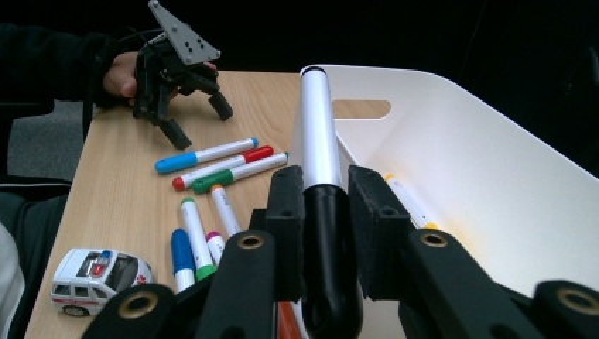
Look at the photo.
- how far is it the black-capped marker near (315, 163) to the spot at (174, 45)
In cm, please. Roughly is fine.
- Around 30 cm.
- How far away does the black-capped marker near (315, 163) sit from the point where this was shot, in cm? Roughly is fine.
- That's 12 cm.
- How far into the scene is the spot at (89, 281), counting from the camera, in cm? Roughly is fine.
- It's 21 cm away.
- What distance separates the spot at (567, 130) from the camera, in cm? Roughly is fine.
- That's 158 cm.
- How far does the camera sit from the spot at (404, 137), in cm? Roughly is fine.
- The camera is 39 cm from the spot at (404, 137).
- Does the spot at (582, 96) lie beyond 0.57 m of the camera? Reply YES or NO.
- YES
